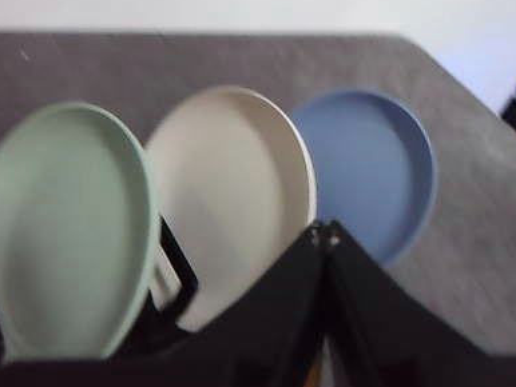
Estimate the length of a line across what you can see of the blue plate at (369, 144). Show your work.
Real size ≈ 17.9 cm
Edges: (350, 89), (395, 258)
Size in pixels = √((395 − 350)² + (258 − 89)²) = 175 px
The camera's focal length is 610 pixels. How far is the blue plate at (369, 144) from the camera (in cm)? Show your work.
Distance from the camera = focal length × real size / size in pixels = 610 × 17.9 / 175 = 62.4 cm
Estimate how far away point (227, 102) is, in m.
0.530
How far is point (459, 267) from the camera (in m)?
0.731
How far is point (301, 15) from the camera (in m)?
1.050
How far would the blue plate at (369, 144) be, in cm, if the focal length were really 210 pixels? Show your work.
Distance from the camera = focal length × real size / size in pixels = 210 × 17.9 / 175 = 21.5 cm
